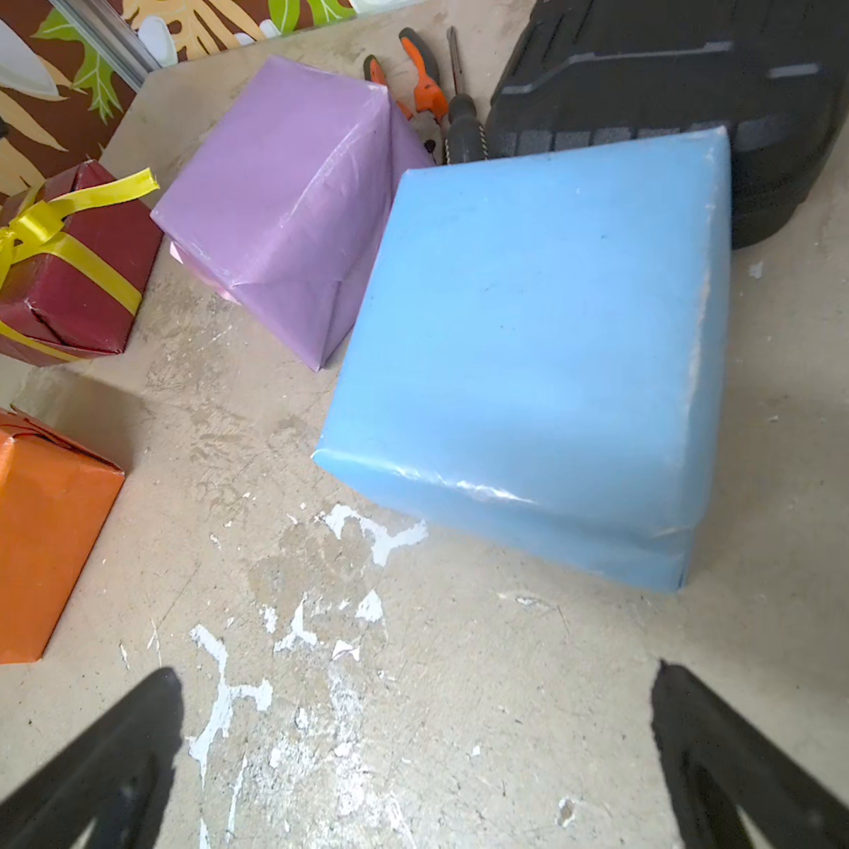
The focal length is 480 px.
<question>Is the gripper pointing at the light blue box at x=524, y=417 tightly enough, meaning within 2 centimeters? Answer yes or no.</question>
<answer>no</answer>
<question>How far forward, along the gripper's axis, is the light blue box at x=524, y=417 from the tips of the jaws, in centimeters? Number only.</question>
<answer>7.5</answer>
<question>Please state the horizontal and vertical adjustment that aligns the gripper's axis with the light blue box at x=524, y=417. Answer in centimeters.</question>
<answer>right 3.4 and up 2.1</answer>
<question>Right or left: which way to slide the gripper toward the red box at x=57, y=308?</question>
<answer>left</answer>
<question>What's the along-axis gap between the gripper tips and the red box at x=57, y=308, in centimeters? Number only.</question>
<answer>29.7</answer>
